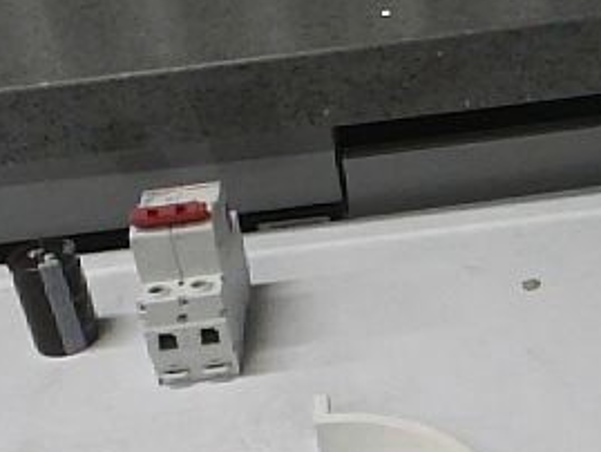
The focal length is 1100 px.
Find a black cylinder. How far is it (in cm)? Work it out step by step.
Pixel: (50, 280)
Edges: (37, 243), (75, 353)
Span in pixels = √((75 − 37)² + (353 − 243)²) = 116 px
True span ≈ 5.1 cm
Distance = focal length × true span ÷ span in pixels = 1100 × 5.1 ÷ 116 = 48.4 cm
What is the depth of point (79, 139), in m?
0.536
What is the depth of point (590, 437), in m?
0.399
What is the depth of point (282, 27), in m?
0.556
